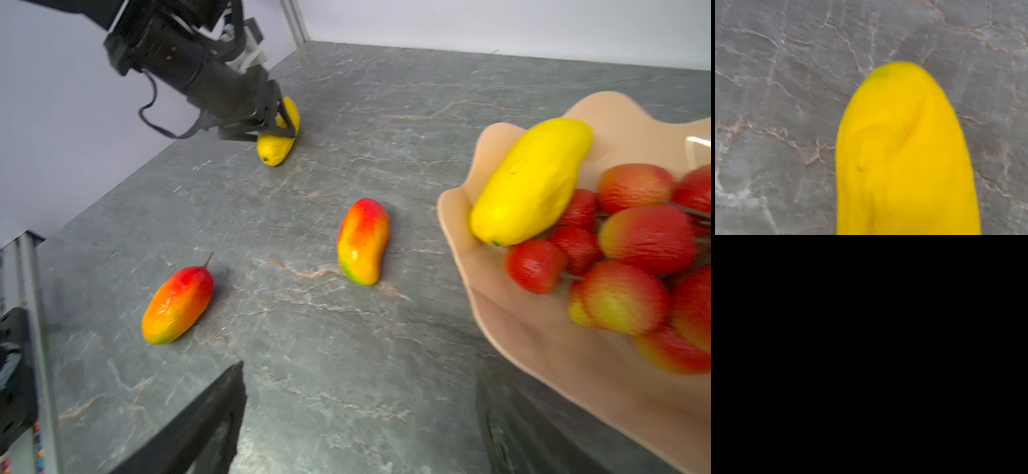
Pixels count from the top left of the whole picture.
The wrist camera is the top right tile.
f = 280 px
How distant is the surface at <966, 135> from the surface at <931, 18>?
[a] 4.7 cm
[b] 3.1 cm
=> [a] 4.7 cm
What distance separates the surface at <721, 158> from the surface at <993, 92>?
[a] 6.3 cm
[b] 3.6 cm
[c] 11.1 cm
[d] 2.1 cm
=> [c] 11.1 cm
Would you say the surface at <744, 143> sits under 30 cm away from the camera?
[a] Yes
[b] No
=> [a] Yes
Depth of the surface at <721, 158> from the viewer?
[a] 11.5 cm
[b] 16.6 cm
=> [a] 11.5 cm
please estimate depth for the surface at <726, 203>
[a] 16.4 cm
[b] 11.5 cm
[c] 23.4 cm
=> [b] 11.5 cm
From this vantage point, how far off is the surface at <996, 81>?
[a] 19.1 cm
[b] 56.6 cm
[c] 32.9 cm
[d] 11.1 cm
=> [d] 11.1 cm
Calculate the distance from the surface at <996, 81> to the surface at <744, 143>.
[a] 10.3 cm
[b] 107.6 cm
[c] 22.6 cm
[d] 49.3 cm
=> [a] 10.3 cm
